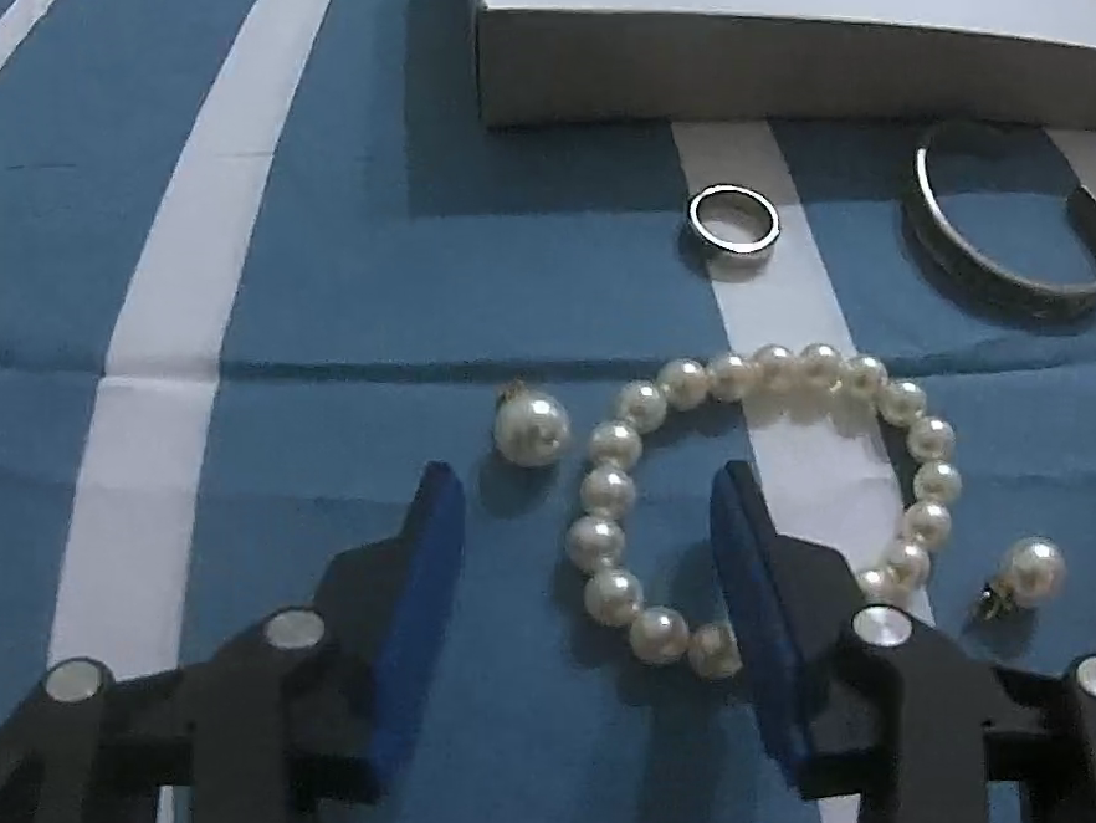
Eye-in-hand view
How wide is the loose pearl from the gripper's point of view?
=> 1.3 centimeters
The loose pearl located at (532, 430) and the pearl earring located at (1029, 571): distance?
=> 9.4 centimeters
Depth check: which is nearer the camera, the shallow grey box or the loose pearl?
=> the loose pearl
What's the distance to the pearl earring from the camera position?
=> 11.5 centimeters
